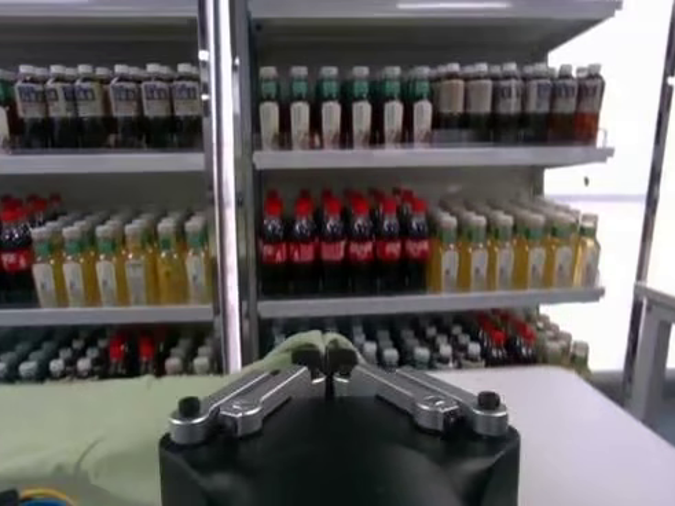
distance from the surface at (15,169) to the surface at (30,51) is roughly 18 inches
Relative to the camera, the surface at (518,184) is deeper than the surface at (15,169) by 20 inches.
In the real scene, the surface at (518,184) and the surface at (542,464) are separated by 48 inches, point to point.
The distance of the surface at (650,439) from the surface at (81,293) is about 43 inches.
Of the two, the surface at (542,464) and the surface at (81,293), the farther is the surface at (81,293).
The distance between the camera and the surface at (30,51) comes out to 49 inches.
